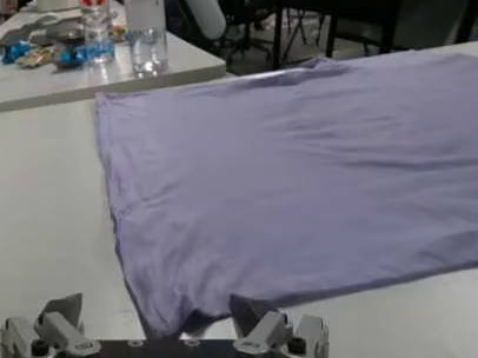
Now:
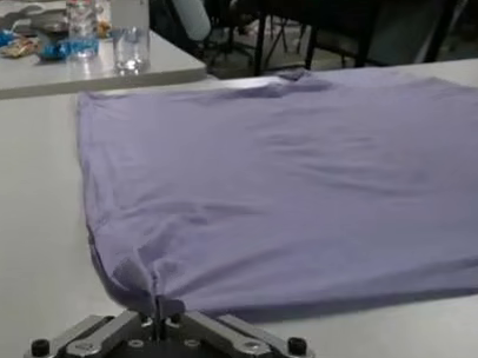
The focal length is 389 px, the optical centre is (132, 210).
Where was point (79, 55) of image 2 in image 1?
[96, 61]
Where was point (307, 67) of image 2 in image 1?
[327, 57]
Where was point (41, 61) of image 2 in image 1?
[59, 69]
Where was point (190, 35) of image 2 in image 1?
[205, 34]
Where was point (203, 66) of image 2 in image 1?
[221, 63]
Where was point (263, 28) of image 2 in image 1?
[280, 22]
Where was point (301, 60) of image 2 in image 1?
[322, 51]
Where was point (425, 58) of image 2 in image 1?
[456, 39]
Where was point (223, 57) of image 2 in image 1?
[240, 54]
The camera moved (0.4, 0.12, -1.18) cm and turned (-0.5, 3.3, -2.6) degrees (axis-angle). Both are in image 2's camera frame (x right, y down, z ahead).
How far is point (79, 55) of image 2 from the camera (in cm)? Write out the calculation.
Same point in image 1: (96, 61)
Lens distortion: small
Without the rotation = (96, 61) rotated by (0.5, -3.3, 2.6) degrees = (80, 54)
Parallax in x = 80 − 79 = 1 px, too small to triangulate
Depth by eye ≈ 81.0 cm
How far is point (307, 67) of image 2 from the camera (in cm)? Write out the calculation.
Same point in image 1: (327, 57)
Lens distortion: small
Without the rotation = (327, 57) rotated by (0.5, -3.3, 2.6) degrees = (307, 66)
Parallax in y = 66 − 67 = -1 px, too small to triangulate
Depth by eye ≈ 326.7 cm
